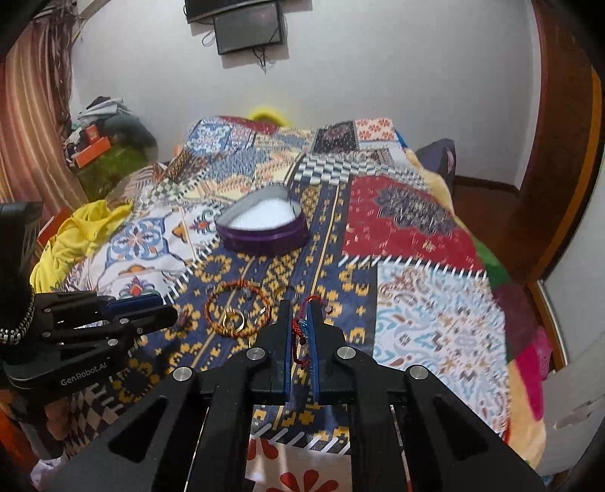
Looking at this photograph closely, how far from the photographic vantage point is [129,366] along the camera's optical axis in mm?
137

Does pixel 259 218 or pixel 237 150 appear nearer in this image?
pixel 259 218

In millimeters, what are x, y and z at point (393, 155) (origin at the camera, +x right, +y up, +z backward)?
(271, 264, -571)

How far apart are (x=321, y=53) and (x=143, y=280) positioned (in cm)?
143.9

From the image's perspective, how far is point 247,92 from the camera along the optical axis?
1.202m

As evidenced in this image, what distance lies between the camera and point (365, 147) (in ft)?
2.032

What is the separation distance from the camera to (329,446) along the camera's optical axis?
99 mm

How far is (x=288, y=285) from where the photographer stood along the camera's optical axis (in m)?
0.202

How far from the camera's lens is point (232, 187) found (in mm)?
345

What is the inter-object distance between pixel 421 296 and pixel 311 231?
0.138 meters

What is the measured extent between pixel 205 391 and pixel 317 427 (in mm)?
87

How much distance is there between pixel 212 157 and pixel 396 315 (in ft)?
1.962

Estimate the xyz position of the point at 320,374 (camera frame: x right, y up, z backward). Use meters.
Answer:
(0.009, -0.042, -0.072)

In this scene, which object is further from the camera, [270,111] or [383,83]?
[270,111]

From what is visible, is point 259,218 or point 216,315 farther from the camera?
point 259,218

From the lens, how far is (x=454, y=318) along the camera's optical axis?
14.3 cm

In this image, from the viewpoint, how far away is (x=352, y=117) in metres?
1.252
